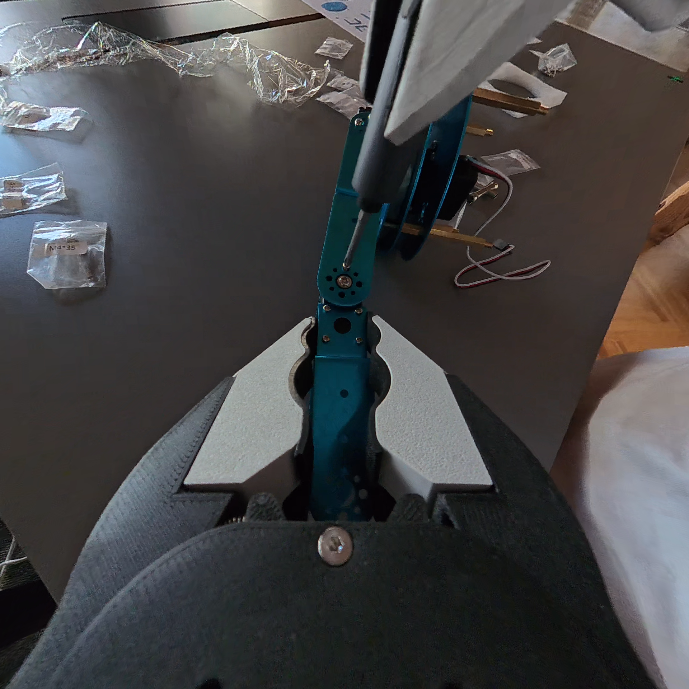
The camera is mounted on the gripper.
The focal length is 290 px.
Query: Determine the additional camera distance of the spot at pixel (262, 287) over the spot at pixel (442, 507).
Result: about 5.8 in
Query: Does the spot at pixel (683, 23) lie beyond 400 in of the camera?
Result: no
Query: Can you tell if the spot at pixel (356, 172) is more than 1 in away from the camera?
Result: yes
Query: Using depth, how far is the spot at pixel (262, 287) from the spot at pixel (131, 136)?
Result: about 8.4 in
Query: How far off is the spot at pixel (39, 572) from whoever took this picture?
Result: about 4.8 in
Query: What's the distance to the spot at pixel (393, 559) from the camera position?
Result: about 1.9 in
